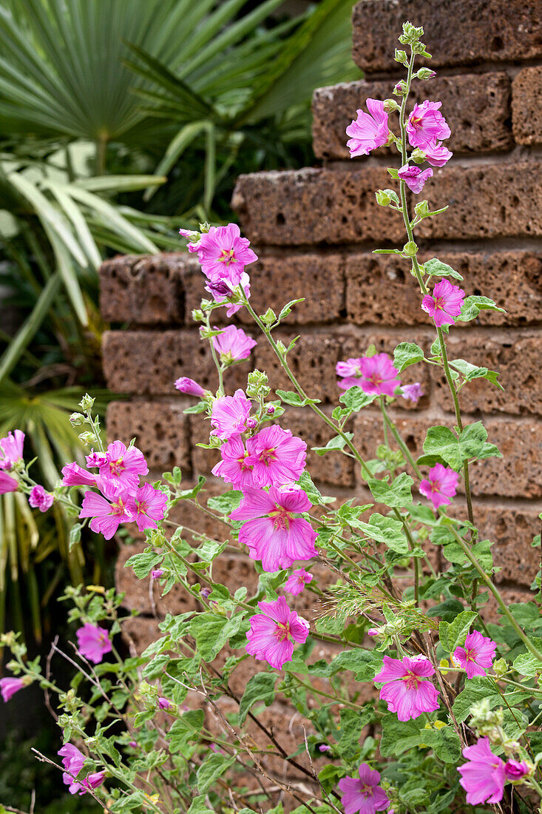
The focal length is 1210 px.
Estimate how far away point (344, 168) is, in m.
1.542
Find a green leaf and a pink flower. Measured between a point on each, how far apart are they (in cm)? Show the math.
Green leaf: at (213, 633), depth ≈ 110.4 cm
Pink flower: at (275, 527), depth ≈ 101.9 cm
Difference across the image ≈ 11.9 cm
Depth difference = 110.4 - 101.9 = 8.5 cm
Straight-line distance = √(difference across the image² + depth difference²) = √(11.9² + 8.5²) = 14.6 cm
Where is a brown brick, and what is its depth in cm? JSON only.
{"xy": [455, 97], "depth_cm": 143.2}
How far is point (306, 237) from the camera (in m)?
1.565
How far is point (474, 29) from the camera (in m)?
1.412
